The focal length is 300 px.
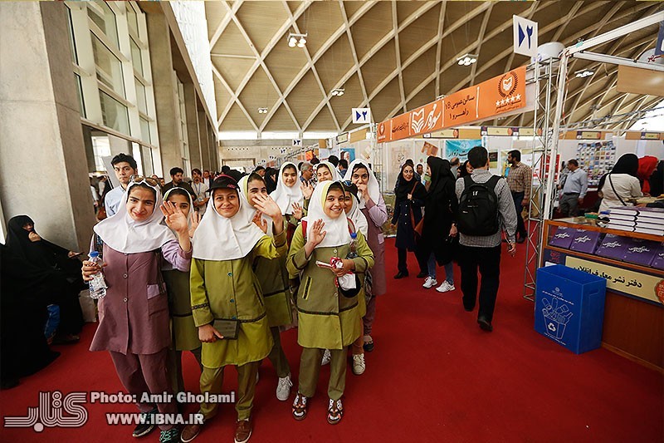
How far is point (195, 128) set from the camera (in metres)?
11.6

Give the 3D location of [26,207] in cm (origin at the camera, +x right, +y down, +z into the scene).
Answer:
(-329, -15, 320)

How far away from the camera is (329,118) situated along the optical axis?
2125 centimetres

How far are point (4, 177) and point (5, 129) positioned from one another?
50cm

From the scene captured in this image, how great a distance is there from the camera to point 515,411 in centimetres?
212

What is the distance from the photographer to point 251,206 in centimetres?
198

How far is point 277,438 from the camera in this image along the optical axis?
6.39 feet

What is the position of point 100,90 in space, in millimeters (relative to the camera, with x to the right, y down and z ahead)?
(-3620, -2047, 4629)

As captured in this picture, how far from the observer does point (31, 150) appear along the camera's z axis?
311 cm

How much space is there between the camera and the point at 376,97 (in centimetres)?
2058

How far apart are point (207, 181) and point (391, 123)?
917 centimetres

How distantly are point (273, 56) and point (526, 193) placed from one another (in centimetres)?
1599

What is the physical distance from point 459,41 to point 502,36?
2.69 metres

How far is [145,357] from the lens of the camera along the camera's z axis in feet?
5.94

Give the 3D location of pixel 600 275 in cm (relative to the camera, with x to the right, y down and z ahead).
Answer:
(258, 52, 285)

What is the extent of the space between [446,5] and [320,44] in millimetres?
6848

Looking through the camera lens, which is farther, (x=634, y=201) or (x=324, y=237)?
(x=634, y=201)

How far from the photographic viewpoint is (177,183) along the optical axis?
5398 millimetres

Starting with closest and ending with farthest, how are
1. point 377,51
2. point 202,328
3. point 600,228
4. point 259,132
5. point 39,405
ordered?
point 202,328
point 39,405
point 600,228
point 377,51
point 259,132

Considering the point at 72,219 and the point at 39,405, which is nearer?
the point at 39,405

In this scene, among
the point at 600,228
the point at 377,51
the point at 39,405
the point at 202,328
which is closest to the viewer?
the point at 202,328

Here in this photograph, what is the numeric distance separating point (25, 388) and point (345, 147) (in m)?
8.80

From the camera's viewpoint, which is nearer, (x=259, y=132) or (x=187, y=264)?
(x=187, y=264)
